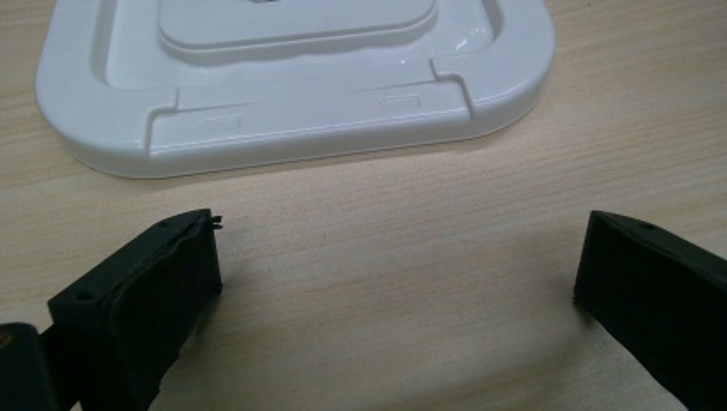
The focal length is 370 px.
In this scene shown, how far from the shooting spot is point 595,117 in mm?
124

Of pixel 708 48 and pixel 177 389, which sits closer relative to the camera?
pixel 177 389

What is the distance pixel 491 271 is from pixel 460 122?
1.78 inches

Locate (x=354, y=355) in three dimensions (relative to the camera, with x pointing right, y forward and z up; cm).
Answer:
(-0.2, 9.2, -3.7)

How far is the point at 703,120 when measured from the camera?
0.123 meters

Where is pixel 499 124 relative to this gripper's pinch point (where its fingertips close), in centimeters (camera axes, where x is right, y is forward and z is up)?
(3.4, 0.5, 3.4)

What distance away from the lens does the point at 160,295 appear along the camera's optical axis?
0.066 meters

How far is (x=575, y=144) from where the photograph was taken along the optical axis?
119 mm

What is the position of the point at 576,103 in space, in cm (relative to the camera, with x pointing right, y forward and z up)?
(7.3, 12.7, 3.5)

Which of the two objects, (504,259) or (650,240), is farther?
(504,259)

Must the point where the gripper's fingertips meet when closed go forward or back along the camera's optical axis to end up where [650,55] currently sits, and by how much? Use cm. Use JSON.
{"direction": "forward", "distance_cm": 2.3}

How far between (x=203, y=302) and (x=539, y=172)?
10.0 centimetres

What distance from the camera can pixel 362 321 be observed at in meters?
0.096

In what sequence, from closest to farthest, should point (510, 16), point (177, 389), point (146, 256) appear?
1. point (146, 256)
2. point (177, 389)
3. point (510, 16)

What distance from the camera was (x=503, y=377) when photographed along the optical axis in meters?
0.090

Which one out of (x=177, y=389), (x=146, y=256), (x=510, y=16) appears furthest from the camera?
(x=510, y=16)

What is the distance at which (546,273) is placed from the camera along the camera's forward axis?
0.101 meters

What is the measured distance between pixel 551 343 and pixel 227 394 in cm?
8.1

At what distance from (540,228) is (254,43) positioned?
109mm

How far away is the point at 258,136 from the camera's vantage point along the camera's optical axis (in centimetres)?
10.9

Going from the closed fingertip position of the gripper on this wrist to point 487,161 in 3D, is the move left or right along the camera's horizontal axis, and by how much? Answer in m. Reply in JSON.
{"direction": "right", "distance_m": 0.029}

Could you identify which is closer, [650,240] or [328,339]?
[650,240]

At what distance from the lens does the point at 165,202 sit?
11.1cm

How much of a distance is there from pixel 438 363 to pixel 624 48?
134 millimetres

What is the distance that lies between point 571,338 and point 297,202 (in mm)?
82

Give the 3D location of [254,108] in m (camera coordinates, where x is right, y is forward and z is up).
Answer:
(-0.033, 0.113, 0.030)

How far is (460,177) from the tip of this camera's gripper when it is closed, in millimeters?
26
